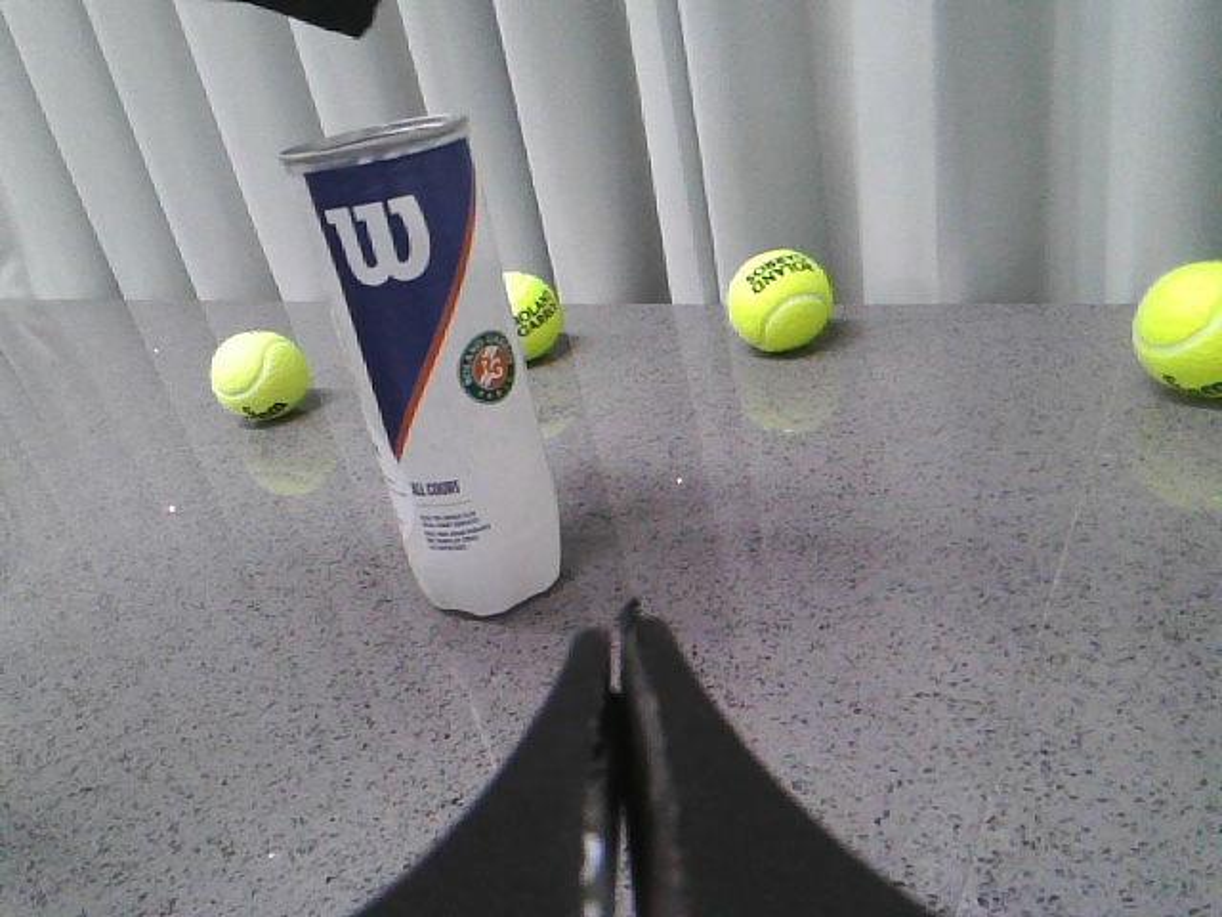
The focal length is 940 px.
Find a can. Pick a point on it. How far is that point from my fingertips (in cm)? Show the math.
Where the fingertips would meet: pixel (629, 694), depth ≈ 11.7 cm
Can: pixel (417, 295), depth ≈ 34.3 cm
Ahead = object depth - fingertip depth = 34.3 - 11.7 = 22.6 cm
Right of the fingertips ≈ -7.1 cm
Down from the fingertips ≈ -8.3 cm
Distance = √(ahead² + right² + down²) = √(22.6² + (-7.1)² + (-8.3)²) = 25.1 cm
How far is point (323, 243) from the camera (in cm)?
33.4
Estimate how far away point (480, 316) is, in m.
0.36
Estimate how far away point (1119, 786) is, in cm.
28.9
